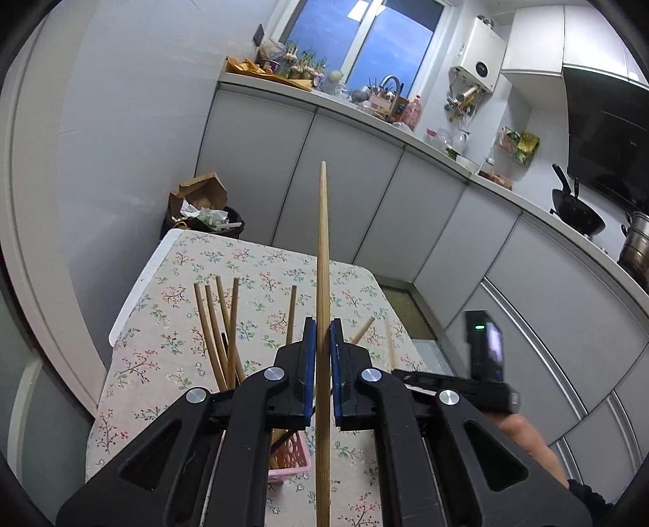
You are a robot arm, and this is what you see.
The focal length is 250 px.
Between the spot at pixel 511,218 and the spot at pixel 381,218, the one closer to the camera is the spot at pixel 511,218.
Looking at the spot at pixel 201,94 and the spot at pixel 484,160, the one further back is the spot at pixel 484,160.
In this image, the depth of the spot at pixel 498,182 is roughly 123.3 centimeters.
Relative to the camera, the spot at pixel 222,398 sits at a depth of 7.0 centimeters.
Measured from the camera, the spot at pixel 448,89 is 124.2 centimeters away.
